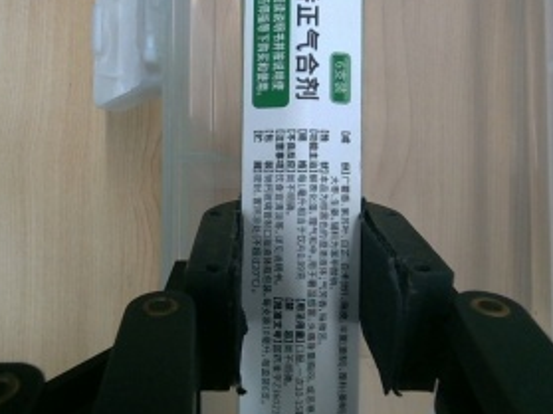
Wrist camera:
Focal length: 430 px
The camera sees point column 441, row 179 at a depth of 0.240 metres.
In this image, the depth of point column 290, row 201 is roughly 0.096 metres.
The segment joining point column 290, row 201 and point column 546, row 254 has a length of 0.208 metres.
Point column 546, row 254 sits 0.242 metres from the camera.
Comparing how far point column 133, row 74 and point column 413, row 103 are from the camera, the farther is point column 413, row 103.
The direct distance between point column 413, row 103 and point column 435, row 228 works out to 0.070 metres.
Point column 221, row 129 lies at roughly 0.235 metres from the camera.
